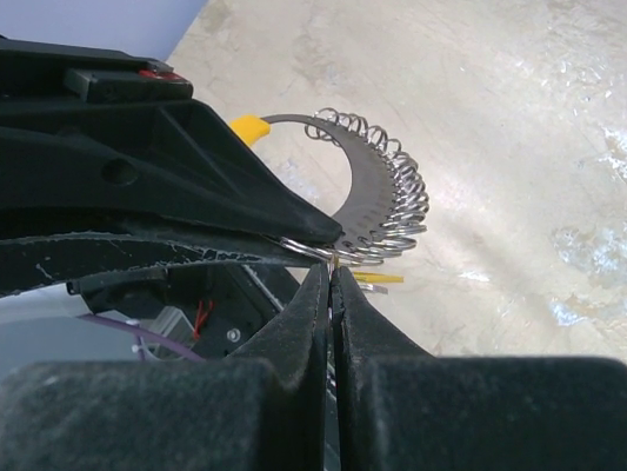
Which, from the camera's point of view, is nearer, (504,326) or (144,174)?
(144,174)

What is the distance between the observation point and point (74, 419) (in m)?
0.033

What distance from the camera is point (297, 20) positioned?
0.513m

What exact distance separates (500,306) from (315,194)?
203mm

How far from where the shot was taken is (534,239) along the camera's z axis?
35.6 cm

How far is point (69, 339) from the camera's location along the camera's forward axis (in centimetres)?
61.2

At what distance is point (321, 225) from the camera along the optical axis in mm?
172

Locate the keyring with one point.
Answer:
[384,191]

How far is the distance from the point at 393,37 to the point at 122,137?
36.2cm

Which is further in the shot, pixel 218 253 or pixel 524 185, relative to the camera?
pixel 524 185

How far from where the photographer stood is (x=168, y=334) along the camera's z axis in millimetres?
506

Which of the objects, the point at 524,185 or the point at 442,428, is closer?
the point at 442,428

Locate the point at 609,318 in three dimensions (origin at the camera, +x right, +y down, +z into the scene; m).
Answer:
(0.214, 0.060, 0.323)

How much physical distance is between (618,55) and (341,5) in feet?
0.894

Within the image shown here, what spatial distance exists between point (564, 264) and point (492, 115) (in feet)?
0.451

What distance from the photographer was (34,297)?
0.366 m

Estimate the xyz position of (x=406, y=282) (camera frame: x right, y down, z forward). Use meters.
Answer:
(0.082, 0.041, 0.403)

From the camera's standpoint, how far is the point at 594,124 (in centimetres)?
34.6
